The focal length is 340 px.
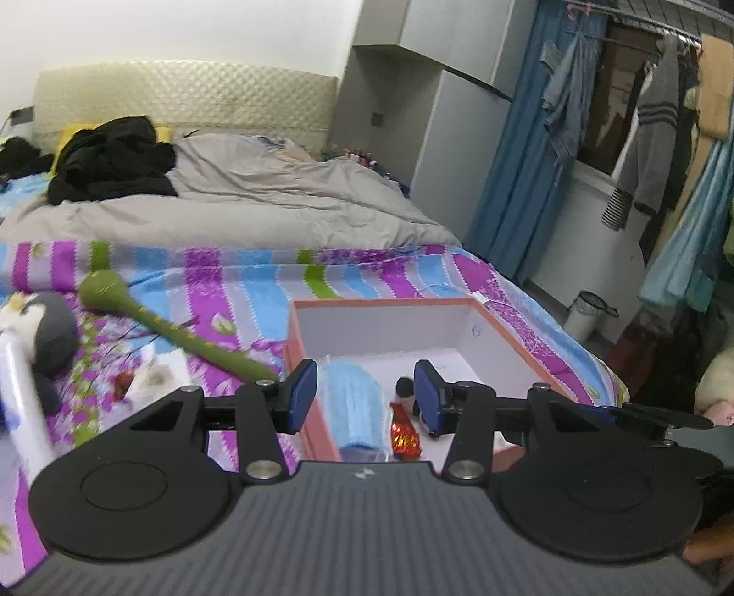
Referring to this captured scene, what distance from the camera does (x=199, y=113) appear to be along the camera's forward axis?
5.011 feet

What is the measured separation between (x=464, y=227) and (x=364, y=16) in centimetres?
169.3

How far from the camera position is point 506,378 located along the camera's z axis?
1.713ft

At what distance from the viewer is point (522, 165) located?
219.7cm

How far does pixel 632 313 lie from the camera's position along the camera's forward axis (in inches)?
68.48

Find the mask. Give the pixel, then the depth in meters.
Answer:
(358,404), 0.404 meters

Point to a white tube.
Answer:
(23,404)

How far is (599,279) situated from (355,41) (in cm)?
220.6

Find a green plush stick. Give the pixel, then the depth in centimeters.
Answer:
(175, 330), 49.2 centimeters

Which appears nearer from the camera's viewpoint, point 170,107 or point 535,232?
point 170,107

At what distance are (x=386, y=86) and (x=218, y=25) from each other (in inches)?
46.08

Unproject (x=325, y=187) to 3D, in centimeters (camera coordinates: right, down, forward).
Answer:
(-13.0, -32.5, 106.4)

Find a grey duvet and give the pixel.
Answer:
(275, 197)

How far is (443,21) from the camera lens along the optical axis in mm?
1451

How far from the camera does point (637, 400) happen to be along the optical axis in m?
1.27

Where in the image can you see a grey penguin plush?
(46, 330)

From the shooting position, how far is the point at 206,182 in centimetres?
94.7

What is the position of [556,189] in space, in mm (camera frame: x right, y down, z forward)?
(1256, -659, 1958)

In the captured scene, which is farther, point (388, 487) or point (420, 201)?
point (420, 201)

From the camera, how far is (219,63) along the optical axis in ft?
4.74

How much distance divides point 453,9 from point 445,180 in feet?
3.74

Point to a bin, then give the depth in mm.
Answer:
(587, 312), 1818 mm
